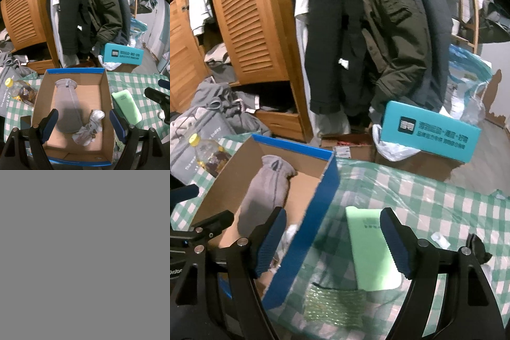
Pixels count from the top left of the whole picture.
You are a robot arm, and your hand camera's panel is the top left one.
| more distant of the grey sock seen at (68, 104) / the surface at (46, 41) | The surface at (46, 41). |
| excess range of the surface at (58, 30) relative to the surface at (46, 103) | 14.8cm. |
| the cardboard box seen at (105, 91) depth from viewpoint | 27.9cm. |
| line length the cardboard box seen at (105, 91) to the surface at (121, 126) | 21.2cm. |
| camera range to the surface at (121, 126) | 7.0cm. |
